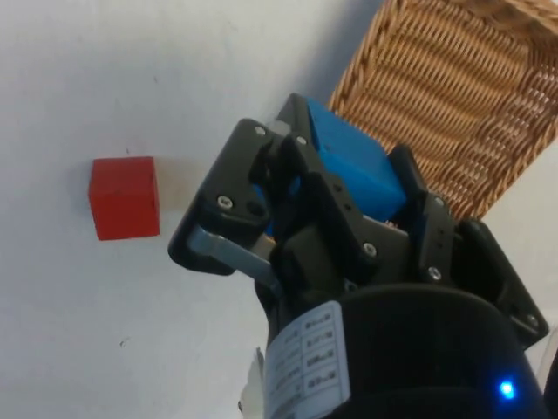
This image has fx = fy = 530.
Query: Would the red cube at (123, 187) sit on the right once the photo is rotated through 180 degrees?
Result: yes
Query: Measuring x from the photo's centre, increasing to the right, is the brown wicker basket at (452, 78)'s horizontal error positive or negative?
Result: positive
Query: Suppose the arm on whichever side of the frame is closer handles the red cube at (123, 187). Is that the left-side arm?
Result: yes
